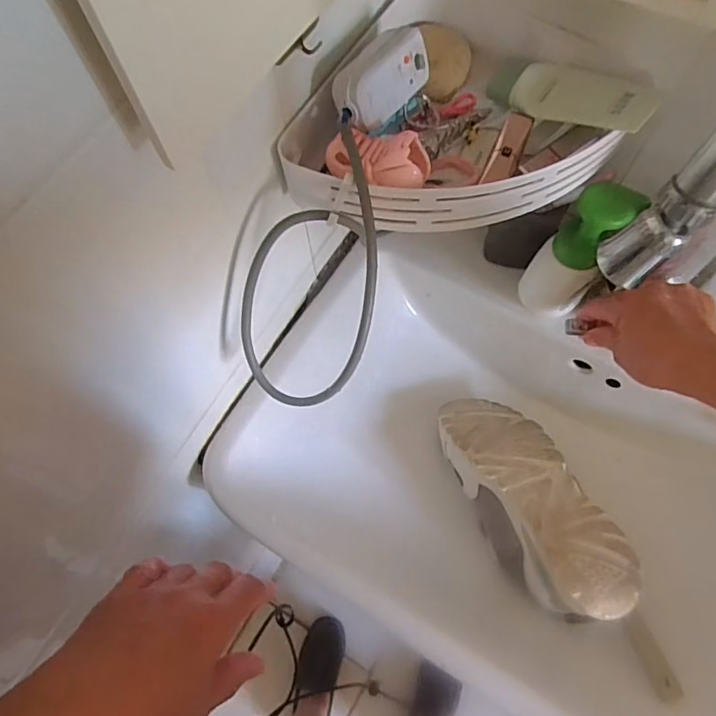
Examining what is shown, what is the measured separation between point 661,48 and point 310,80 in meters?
0.257

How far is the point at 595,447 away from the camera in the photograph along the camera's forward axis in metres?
0.643

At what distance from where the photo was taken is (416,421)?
2.153ft

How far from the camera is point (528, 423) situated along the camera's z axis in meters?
0.632

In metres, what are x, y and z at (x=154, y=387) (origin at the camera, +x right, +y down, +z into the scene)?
(-0.168, 0.024, 0.435)

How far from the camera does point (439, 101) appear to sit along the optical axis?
0.453 metres

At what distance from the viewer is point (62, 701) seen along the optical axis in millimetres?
244

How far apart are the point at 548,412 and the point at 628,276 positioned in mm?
454

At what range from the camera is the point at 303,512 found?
0.590 metres

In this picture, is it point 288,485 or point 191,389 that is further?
point 288,485

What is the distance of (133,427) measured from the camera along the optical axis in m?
0.448

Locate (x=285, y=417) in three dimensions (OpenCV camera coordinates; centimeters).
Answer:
(-8.1, 6.6, 59.1)

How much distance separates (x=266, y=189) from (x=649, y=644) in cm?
56.1

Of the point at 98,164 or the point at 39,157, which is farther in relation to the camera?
the point at 98,164

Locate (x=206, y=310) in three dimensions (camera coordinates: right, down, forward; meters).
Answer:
(-0.121, -0.037, 0.420)

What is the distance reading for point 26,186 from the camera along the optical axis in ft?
0.747

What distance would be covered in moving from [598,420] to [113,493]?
542 mm

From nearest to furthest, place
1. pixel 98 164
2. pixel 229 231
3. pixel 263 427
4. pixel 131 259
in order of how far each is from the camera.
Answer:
pixel 98 164 → pixel 131 259 → pixel 229 231 → pixel 263 427

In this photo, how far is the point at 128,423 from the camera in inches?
17.29

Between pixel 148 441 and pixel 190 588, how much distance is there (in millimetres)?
183

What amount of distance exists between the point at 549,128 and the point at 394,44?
0.508 ft

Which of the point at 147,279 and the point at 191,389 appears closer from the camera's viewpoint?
the point at 147,279

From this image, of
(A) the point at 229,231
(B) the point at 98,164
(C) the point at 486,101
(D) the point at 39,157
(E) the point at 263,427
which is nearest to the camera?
(D) the point at 39,157
